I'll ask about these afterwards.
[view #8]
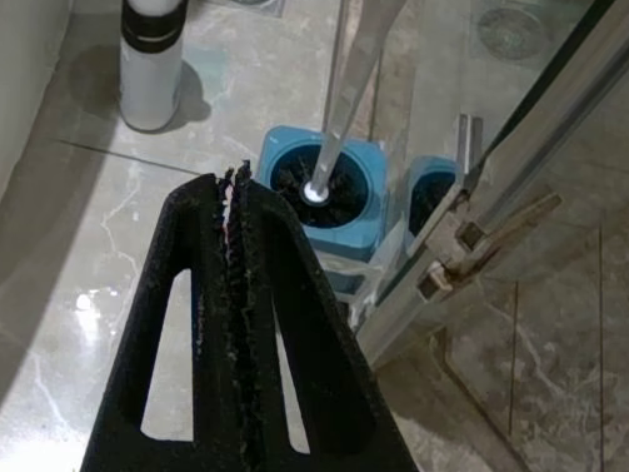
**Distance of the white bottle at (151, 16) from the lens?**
around 68.7 centimetres

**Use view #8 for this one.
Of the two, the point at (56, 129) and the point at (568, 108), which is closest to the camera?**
the point at (568, 108)

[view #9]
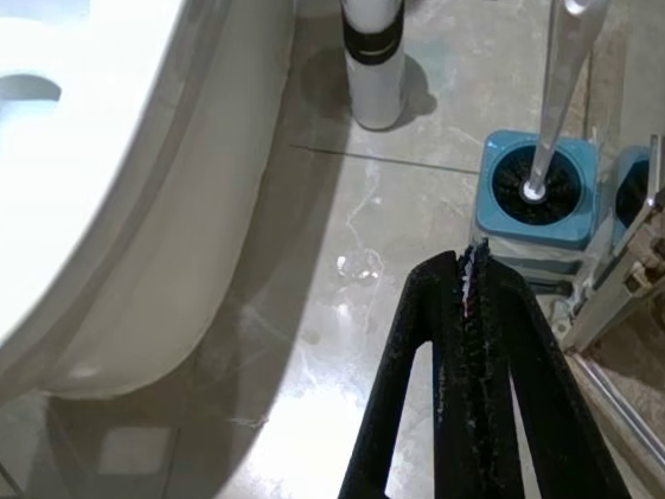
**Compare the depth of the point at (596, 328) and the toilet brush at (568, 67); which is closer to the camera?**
the toilet brush at (568, 67)

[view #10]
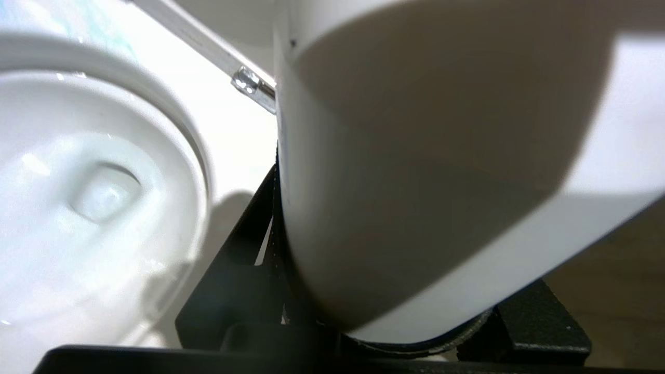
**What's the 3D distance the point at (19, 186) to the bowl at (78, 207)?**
around 6.6 centimetres

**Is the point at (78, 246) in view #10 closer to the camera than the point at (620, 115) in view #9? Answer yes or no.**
yes

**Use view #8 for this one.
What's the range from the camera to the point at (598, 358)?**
around 79.6 centimetres

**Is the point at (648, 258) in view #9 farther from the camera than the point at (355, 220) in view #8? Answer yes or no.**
no

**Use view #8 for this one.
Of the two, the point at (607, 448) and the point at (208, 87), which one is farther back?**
the point at (208, 87)

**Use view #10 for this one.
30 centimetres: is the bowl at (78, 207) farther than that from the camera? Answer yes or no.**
yes

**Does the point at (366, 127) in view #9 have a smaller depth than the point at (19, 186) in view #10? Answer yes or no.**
no

